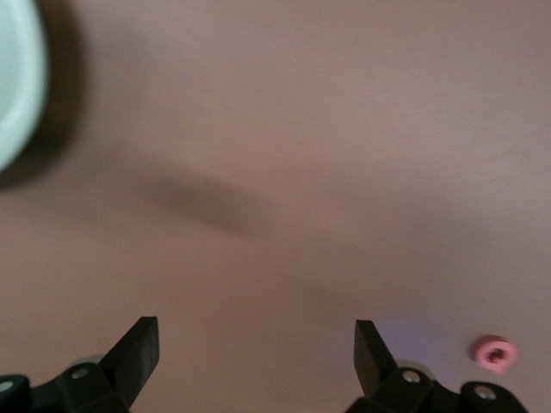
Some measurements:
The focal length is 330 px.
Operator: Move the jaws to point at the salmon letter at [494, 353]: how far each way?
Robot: 21.1cm to the right and 8.3cm down.
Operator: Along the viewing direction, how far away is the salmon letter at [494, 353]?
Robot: Its depth is about 30.7cm.
